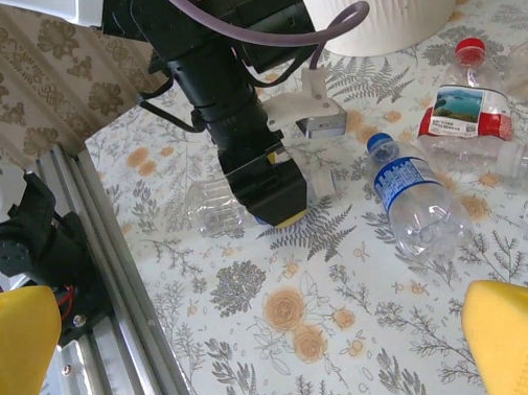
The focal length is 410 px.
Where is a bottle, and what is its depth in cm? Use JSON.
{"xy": [431, 224], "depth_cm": 32.8}
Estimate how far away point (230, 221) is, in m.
0.488
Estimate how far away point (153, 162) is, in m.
0.621
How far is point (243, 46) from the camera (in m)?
0.321
